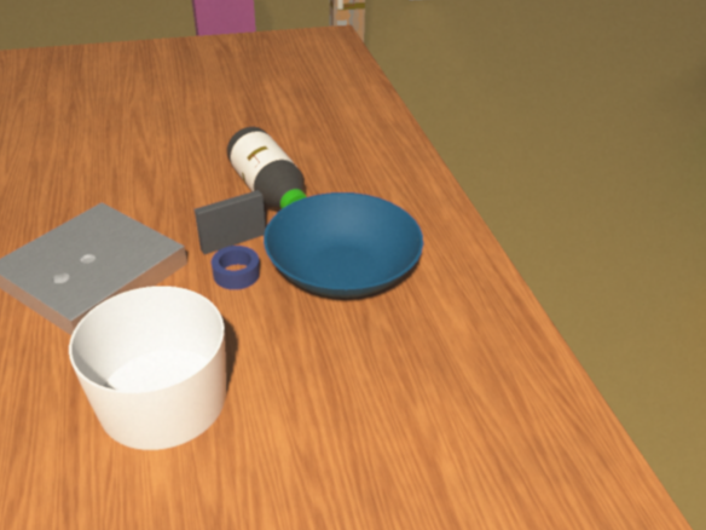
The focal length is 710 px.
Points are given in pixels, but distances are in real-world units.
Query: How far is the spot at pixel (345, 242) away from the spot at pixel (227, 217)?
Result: 12.6 centimeters
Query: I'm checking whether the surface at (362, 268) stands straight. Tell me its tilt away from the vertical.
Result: 90°
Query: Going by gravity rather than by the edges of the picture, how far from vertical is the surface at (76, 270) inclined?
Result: 90°
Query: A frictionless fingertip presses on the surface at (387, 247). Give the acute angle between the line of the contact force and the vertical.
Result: 38°
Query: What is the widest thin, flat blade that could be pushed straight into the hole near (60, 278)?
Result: 1.5 centimeters
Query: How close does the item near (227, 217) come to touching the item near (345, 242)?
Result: 2.3 centimeters
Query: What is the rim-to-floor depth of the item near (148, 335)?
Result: 7.0 centimeters
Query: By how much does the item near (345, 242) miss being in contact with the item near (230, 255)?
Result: 1.7 centimeters
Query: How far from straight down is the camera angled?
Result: 51°
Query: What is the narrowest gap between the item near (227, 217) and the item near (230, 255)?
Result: 2.2 centimeters
